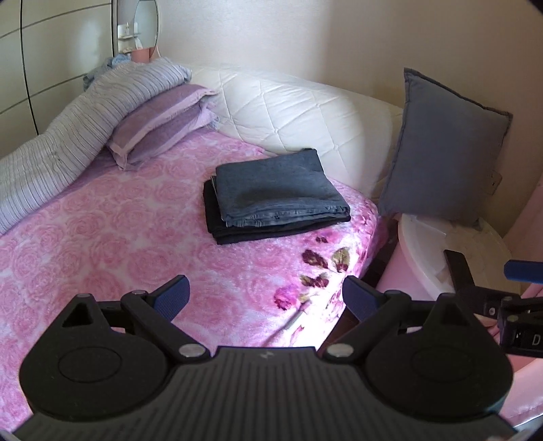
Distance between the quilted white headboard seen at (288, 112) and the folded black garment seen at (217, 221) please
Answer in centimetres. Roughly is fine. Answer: 45 cm
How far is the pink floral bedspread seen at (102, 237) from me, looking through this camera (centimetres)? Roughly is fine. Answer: 54 cm
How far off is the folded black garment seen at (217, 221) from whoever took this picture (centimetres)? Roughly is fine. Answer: 57 cm
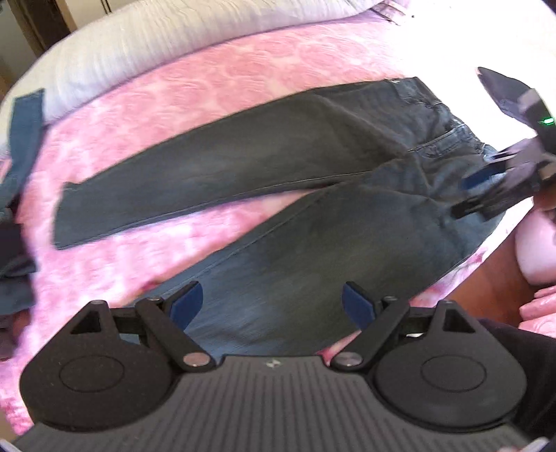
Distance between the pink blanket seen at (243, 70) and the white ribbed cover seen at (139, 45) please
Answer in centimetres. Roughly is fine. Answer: 31 cm
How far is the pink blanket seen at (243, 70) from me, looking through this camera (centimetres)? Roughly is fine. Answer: 54 cm
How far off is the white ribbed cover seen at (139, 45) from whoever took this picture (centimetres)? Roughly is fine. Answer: 50 cm
